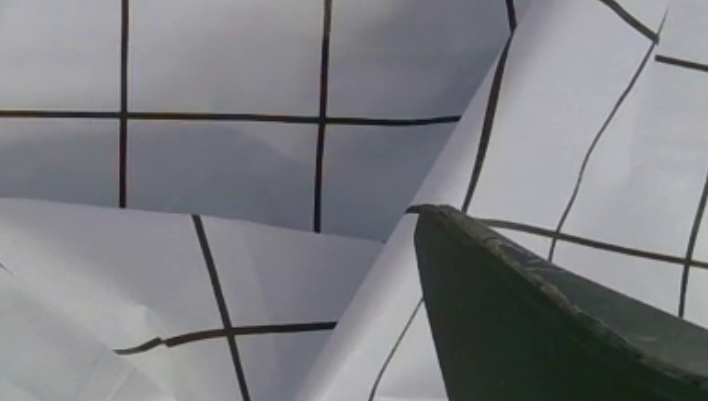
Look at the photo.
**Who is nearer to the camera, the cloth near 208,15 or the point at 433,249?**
the point at 433,249

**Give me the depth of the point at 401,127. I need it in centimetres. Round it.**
34cm

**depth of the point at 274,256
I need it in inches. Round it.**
11in

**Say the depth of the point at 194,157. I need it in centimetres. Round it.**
32cm

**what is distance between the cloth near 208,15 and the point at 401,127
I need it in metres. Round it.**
0.09m

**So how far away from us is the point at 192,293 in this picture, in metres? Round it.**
0.27m

